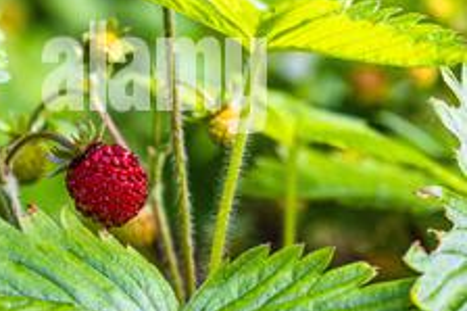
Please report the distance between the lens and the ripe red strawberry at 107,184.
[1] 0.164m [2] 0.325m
2
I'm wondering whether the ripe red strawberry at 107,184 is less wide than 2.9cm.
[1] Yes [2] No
1
